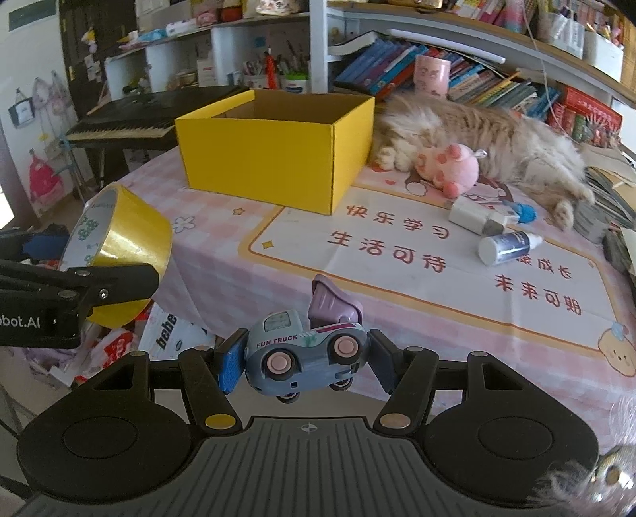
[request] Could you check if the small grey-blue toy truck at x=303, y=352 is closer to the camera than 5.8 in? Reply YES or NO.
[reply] YES.
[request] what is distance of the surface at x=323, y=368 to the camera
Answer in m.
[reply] 0.11 m.
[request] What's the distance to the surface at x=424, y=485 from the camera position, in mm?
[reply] Somewhere near 37 mm.
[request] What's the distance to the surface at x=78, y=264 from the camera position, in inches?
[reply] Around 6 in.
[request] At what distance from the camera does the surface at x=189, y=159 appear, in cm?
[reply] It's about 39 cm away.
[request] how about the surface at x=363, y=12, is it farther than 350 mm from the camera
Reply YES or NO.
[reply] YES.
